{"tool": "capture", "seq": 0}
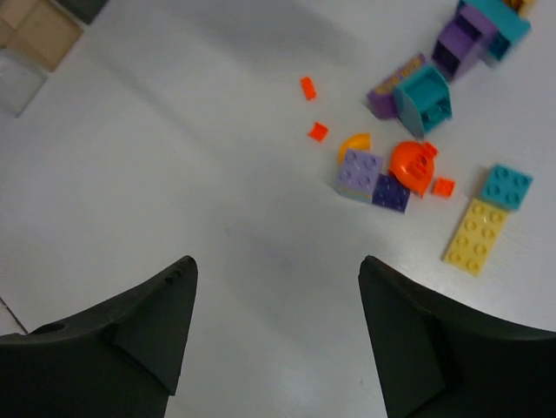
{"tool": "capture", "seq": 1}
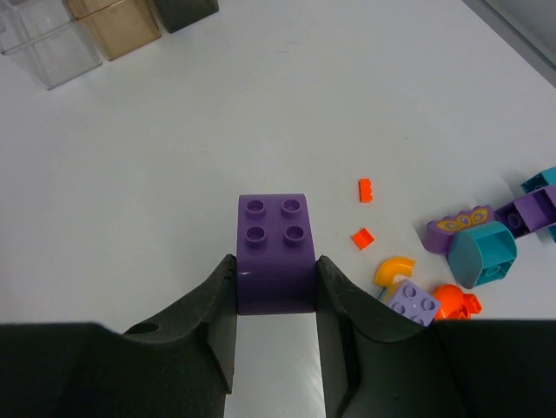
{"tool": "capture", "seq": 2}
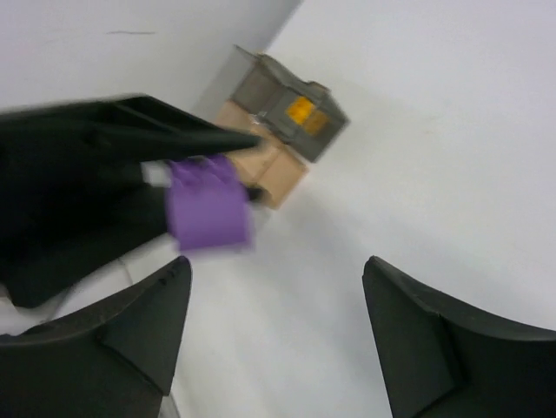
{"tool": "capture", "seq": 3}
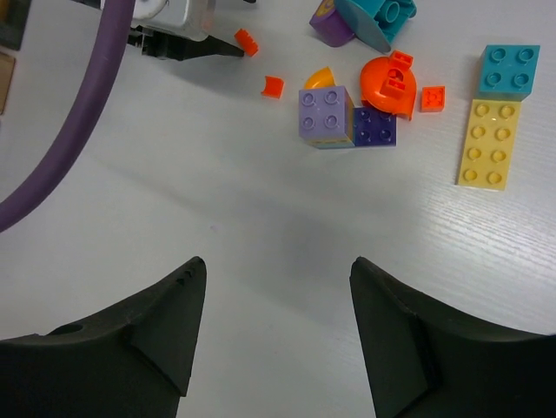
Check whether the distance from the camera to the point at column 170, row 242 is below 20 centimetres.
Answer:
No.
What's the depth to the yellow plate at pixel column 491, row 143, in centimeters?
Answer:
Close to 24.7 centimetres.
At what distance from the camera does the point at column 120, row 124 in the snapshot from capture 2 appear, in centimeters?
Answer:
Close to 16.7 centimetres.
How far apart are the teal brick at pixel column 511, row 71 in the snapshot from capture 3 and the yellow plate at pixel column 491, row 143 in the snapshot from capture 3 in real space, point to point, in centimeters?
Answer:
About 4.9 centimetres.
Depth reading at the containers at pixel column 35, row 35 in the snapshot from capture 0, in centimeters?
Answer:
Roughly 40.9 centimetres from the viewpoint.
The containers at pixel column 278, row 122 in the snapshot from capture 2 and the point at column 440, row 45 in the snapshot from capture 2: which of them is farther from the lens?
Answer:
The containers at pixel column 278, row 122 in the snapshot from capture 2 is further.
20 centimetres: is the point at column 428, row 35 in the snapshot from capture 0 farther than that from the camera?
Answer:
Yes.
